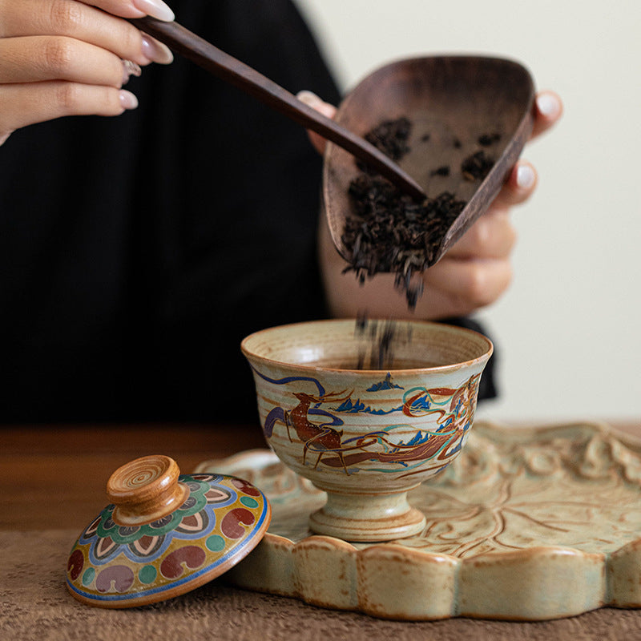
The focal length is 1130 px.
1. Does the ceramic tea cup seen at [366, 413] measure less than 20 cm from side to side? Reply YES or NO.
YES
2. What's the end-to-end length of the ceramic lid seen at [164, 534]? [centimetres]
About 7.9 cm
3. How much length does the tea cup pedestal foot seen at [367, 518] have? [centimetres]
About 4.7 cm
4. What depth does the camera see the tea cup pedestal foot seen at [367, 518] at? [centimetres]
About 46.2 cm
